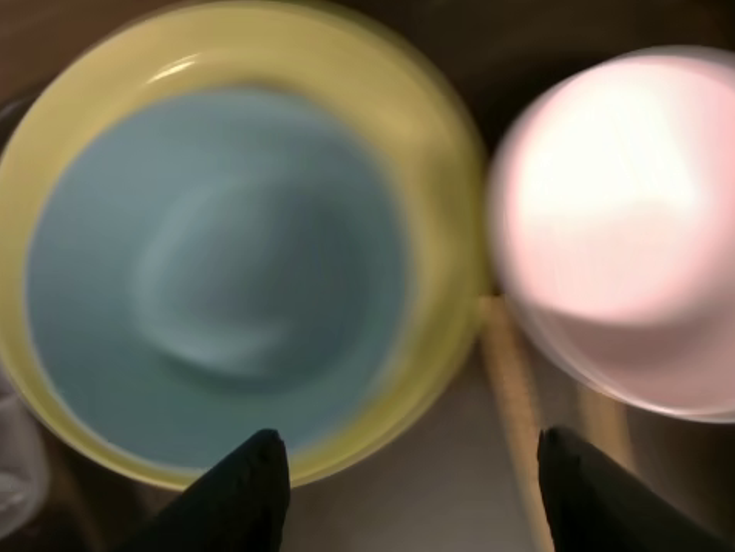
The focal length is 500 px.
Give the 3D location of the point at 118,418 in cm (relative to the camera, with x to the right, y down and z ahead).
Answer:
(-9.1, 5.2, 19.2)

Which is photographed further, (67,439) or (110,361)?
(110,361)

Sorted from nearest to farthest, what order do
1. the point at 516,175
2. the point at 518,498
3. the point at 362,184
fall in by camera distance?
the point at 516,175 → the point at 518,498 → the point at 362,184

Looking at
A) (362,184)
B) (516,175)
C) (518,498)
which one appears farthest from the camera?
(362,184)

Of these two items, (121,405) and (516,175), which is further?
(121,405)

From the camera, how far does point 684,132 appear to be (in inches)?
6.91

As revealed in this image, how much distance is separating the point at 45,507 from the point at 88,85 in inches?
6.36

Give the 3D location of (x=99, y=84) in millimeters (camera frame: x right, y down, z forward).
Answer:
(-105, -75, 205)

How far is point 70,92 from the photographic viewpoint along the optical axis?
20.2 centimetres

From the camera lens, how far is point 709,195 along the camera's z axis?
18.1 centimetres

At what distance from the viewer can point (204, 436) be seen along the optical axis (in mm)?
194

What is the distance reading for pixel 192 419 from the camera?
0.197 m

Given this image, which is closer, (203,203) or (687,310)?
(687,310)

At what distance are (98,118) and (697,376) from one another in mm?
241

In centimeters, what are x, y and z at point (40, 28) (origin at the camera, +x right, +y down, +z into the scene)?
(-14.2, -10.8, 22.9)

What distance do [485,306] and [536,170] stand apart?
2.18 inches

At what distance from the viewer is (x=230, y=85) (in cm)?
21.2

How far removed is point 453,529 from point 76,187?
0.199m

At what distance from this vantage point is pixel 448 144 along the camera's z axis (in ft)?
0.616

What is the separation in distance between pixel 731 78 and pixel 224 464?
0.622 ft

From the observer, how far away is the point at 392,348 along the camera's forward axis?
0.195m

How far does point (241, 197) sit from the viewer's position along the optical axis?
0.210 metres

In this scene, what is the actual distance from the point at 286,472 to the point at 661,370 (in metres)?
0.131
